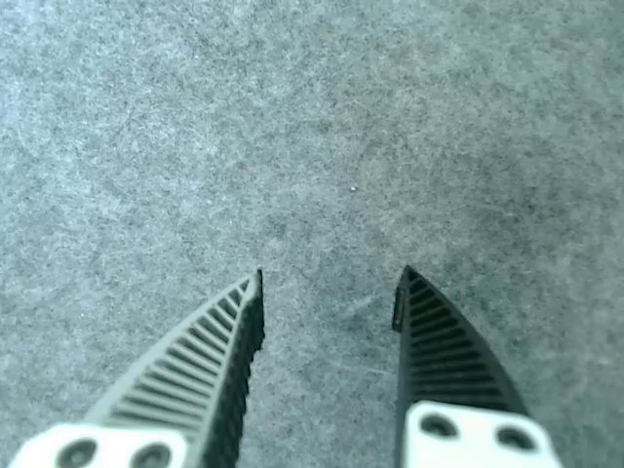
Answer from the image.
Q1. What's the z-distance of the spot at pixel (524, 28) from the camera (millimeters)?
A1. 175

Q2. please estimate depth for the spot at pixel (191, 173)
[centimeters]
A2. 17.1

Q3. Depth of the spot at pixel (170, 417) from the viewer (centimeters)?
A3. 8.1

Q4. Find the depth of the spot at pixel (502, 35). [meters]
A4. 0.175

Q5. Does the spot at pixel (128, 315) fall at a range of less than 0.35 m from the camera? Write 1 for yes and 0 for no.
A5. 1

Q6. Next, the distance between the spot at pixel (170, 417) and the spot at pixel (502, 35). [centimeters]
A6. 17.9

